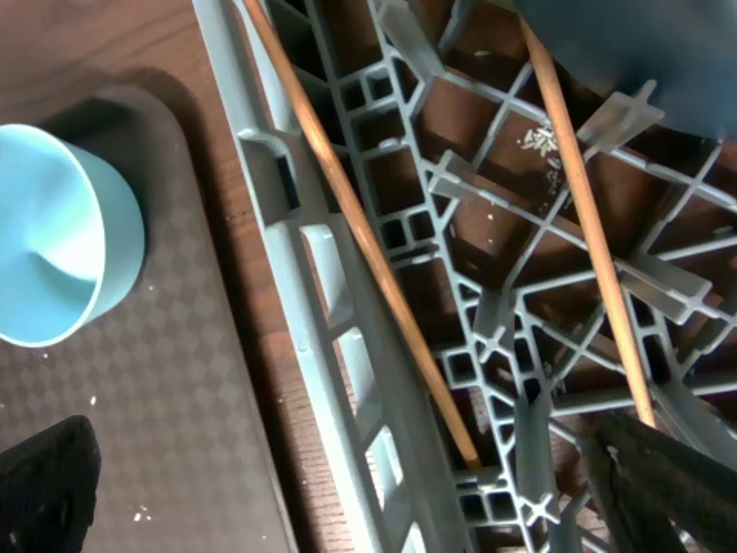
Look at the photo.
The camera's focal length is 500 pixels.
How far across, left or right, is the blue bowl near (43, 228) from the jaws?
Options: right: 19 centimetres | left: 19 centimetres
left: 19 centimetres
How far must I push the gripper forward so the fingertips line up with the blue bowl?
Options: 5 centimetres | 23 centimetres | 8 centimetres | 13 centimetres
23 centimetres
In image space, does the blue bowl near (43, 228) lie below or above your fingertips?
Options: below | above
above
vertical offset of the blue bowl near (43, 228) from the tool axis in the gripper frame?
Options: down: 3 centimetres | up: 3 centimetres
down: 3 centimetres
